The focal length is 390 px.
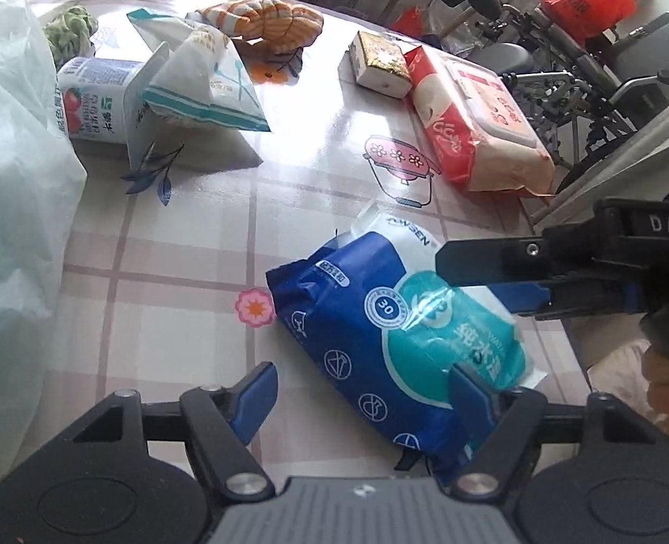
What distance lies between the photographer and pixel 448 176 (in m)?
0.314

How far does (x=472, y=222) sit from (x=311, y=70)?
198 millimetres

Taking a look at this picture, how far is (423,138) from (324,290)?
0.246 m

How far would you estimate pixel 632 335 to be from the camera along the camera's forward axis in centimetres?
77.0

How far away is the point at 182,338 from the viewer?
17.8 centimetres

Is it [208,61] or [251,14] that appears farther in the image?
[251,14]

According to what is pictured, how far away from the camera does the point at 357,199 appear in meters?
0.268

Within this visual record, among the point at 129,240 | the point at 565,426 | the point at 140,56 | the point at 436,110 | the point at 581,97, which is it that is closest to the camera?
the point at 565,426

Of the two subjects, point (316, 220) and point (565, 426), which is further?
point (316, 220)

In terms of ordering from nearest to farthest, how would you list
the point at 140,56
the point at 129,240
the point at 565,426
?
the point at 565,426
the point at 129,240
the point at 140,56

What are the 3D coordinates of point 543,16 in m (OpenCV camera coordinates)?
(0.626, -0.798, 0.890)

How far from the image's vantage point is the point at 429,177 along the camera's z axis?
1.032 feet

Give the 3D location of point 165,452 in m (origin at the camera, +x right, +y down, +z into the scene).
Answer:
(-0.073, 0.075, 0.142)

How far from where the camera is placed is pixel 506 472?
6.0 cm

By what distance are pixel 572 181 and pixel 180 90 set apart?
1.149m

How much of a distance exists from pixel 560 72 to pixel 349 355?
94.0 cm

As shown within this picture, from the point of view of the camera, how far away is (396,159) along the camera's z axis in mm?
309

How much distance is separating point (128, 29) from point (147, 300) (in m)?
0.258

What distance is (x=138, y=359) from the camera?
16.4 centimetres

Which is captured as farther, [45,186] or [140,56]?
[140,56]

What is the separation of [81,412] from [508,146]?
1.148 feet

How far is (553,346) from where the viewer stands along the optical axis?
0.277 metres

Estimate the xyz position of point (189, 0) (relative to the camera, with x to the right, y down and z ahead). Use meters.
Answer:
(-0.156, -0.278, 0.313)
